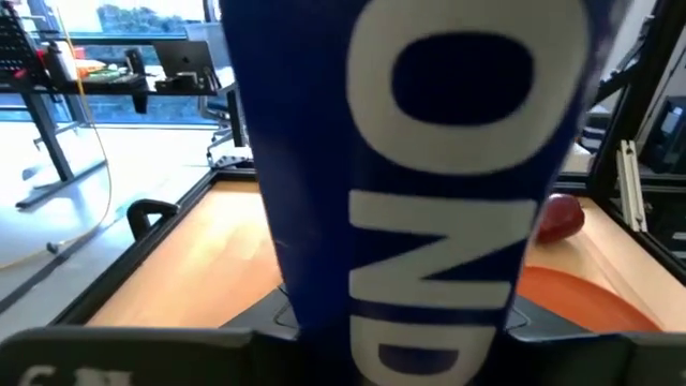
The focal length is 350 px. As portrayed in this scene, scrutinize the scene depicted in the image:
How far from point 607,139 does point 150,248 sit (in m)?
0.747

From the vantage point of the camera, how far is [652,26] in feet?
1.616

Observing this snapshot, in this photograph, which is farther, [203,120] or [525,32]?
[203,120]

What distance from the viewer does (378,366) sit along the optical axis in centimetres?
6.3

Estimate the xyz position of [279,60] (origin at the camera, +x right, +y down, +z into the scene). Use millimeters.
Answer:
(-8, -17, 43)

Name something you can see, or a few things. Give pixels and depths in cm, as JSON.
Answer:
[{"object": "narrow blue side panel", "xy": [430, 214], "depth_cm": 4.9}]

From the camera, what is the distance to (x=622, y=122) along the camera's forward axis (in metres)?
0.563

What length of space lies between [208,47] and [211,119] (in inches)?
59.06

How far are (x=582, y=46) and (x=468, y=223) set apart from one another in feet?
0.083

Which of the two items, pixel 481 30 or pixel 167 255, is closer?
pixel 481 30

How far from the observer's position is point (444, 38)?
3.9 centimetres

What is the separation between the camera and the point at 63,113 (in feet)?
10.691

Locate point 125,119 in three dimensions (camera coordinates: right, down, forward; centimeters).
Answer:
(-217.0, -75.7, 338.8)

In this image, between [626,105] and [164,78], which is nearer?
[626,105]

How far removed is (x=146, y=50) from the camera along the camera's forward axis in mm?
2460

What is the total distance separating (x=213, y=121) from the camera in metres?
3.398

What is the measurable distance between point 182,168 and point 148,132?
1.114 m

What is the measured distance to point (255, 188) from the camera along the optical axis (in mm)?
655
